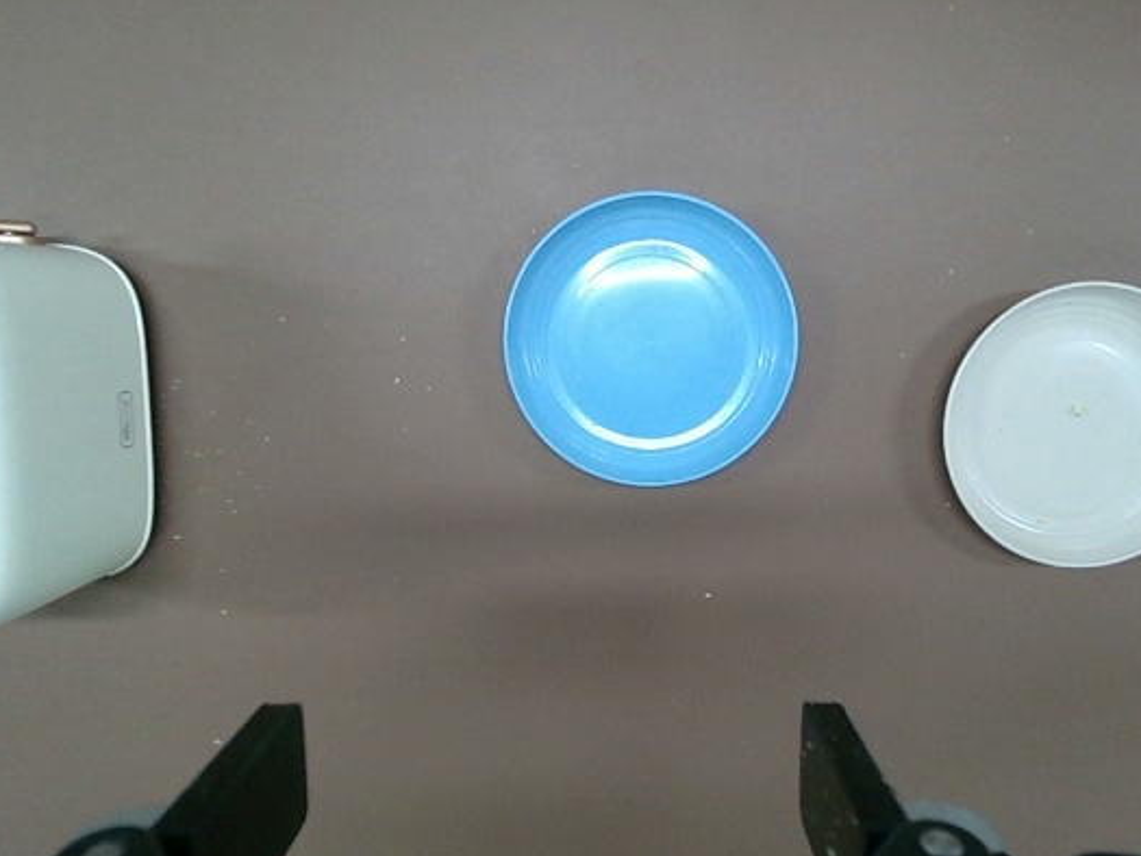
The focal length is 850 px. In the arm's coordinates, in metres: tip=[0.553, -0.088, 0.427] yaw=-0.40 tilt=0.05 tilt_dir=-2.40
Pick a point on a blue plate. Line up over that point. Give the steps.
Blue plate: pixel (653, 333)
Going straight down, the gripper lands at: (607, 411)
Offset right in the image: about 0.033 m
Offset up in the image: about 0.054 m
Image right, in the arm's axes = (cos(yaw), sin(yaw)) = (cos(-0.40), sin(-0.40)) = (0.921, -0.389)
Image up, in the arm's axes = (-sin(yaw), cos(yaw)) = (0.389, 0.921)
Move = offset right * image right + offset up * image up = 0.033 * (0.921, -0.389) + 0.054 * (0.389, 0.921) = (0.051, 0.037) m
New position = tip + move = (0.553, -0.088) + (0.051, 0.037) = (0.604, -0.051) m
Distance to move = sqrt(0.051^2 + 0.037^2) = 0.063 m
Lined up already (within 0.02 m)? 0.063 >= 0.02, so no
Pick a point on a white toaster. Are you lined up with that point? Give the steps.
White toaster: pixel (24, 326)
Going straight down, the gripper lands at: (607, 411)
Offset right in the image: about -0.320 m
Offset up in the image: about 0.070 m
Image right, in the arm's axes = (cos(yaw), sin(yaw)) = (cos(-0.40), sin(-0.40)) = (0.921, -0.389)
Image up, in the arm's axes = (-sin(yaw), cos(yaw)) = (0.389, 0.921)
Move = offset right * image right + offset up * image up = -0.320 * (0.921, -0.389) + 0.070 * (0.389, 0.921) = (-0.267, 0.189) m
New position = tip + move = (0.553, -0.088) + (-0.267, 0.189) = (0.286, 0.101) m
Distance to move = sqrt((-0.267)^2 + 0.189^2) = 0.327 m
Lined up (within 0.02 m)? 0.327 >= 0.02, so no
